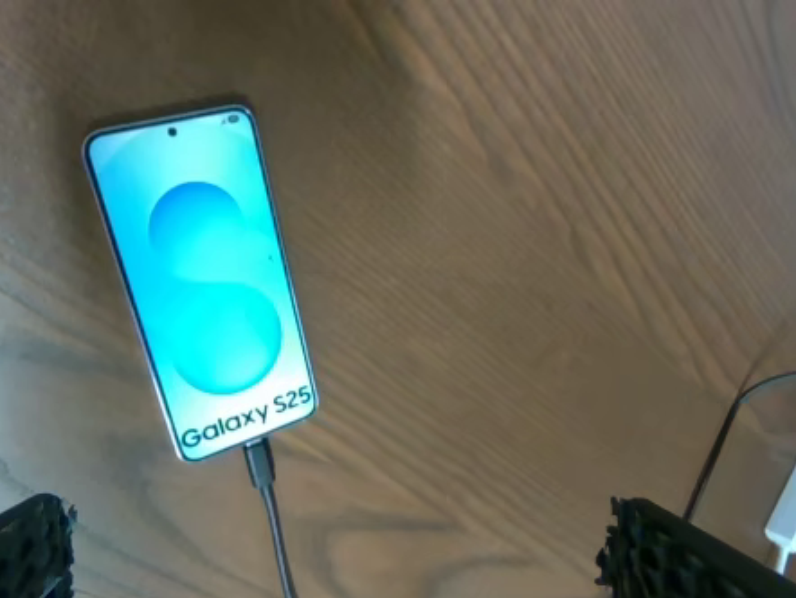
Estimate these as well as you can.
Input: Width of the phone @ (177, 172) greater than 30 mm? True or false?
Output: true
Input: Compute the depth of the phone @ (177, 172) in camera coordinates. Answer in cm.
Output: 23.5 cm
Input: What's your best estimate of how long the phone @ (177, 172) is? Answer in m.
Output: 0.145 m
